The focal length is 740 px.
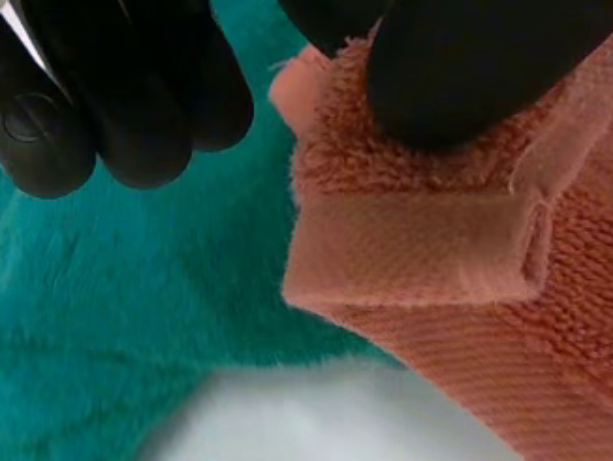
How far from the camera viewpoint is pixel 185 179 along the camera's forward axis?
22.7 cm

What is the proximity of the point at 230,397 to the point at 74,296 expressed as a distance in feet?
0.20

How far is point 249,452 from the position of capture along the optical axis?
226mm

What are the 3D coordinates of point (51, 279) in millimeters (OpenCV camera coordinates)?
(-77, 15, 217)

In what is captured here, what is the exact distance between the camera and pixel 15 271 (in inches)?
8.71

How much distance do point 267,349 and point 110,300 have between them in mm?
49

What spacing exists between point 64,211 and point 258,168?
0.07 metres

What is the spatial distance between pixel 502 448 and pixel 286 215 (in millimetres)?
80

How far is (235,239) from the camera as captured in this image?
207mm

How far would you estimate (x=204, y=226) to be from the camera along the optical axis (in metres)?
0.21

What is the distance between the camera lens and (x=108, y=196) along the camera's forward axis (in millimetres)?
229

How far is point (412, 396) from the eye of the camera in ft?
0.66

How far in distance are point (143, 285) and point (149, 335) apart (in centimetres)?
1.5

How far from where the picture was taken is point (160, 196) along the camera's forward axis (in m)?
0.23

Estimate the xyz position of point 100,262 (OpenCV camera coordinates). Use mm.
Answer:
(-62, 10, 216)

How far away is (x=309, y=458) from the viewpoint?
0.21 metres

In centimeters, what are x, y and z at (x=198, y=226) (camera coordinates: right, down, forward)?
(-3.2, -0.1, 21.5)
